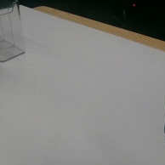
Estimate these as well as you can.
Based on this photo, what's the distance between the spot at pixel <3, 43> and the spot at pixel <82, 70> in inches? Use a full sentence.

The segment joining the spot at pixel <3, 43> and the spot at pixel <82, 70> has a length of 6.1 inches.

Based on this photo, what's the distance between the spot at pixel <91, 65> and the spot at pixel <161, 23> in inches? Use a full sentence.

The segment joining the spot at pixel <91, 65> and the spot at pixel <161, 23> has a length of 63.2 inches.

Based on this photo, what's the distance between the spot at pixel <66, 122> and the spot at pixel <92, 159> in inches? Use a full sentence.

The segment joining the spot at pixel <66, 122> and the spot at pixel <92, 159> has a length of 2.3 inches.

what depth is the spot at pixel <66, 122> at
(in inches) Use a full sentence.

Seen from the camera, the spot at pixel <66, 122> lies at a depth of 9.3 inches.

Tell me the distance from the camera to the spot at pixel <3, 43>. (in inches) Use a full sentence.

Seen from the camera, the spot at pixel <3, 43> lies at a depth of 13.1 inches.

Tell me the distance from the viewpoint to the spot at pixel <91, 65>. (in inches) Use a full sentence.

Along the camera's viewing axis, the spot at pixel <91, 65> is 13.8 inches out.

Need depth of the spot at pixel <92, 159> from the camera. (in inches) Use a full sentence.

The camera sees the spot at pixel <92, 159> at a depth of 7.8 inches.

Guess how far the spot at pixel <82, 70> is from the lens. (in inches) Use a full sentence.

The image puts the spot at pixel <82, 70> at a depth of 13.3 inches.

